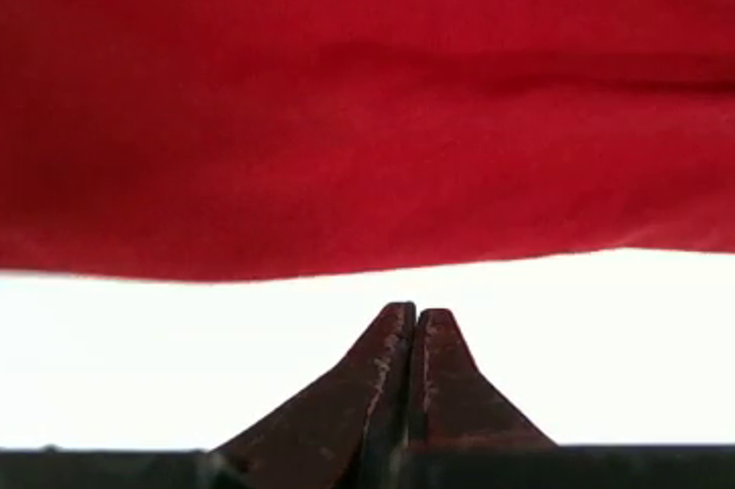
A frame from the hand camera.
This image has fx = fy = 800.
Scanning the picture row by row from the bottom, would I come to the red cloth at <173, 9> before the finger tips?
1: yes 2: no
2: no
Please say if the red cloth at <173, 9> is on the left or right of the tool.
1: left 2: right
1: left
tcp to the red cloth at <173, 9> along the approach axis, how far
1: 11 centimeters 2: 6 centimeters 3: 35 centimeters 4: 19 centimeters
2: 6 centimeters
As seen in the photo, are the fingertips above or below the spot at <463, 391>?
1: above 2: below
1: above
